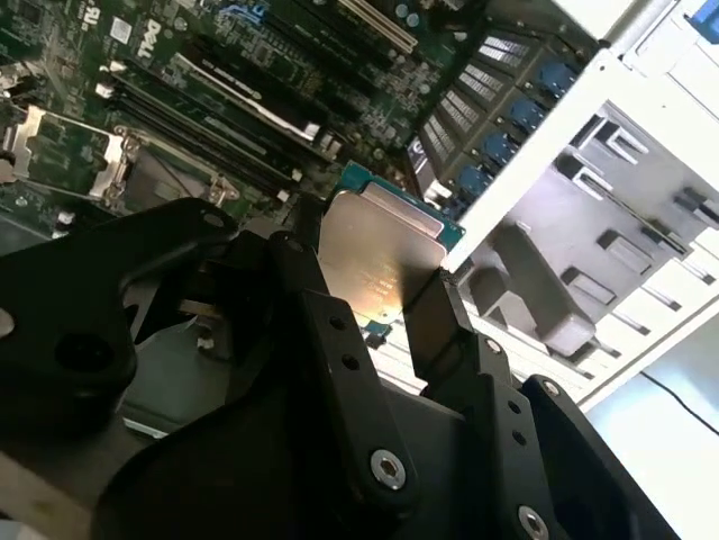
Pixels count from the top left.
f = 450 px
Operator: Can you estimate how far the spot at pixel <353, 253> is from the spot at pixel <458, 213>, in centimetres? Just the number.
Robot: 11.9
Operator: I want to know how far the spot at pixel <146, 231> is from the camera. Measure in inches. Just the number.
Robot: 3.7
